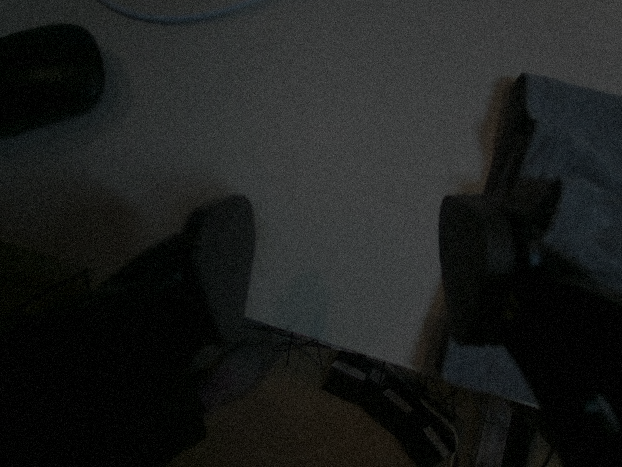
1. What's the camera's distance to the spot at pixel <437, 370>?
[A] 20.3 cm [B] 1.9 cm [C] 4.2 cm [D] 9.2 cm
[A] 20.3 cm
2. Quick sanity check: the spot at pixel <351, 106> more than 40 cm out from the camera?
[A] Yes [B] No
[B] No
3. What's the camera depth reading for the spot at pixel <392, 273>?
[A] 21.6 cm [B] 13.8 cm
[A] 21.6 cm
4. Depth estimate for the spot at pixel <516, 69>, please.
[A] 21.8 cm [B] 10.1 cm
[A] 21.8 cm
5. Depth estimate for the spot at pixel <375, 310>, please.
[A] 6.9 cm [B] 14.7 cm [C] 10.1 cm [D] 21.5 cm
[D] 21.5 cm
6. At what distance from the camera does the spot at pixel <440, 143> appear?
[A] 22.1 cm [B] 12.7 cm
[A] 22.1 cm
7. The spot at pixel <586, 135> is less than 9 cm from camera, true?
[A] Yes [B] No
[B] No
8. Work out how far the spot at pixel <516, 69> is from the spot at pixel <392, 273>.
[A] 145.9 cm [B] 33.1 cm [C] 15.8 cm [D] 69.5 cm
[C] 15.8 cm
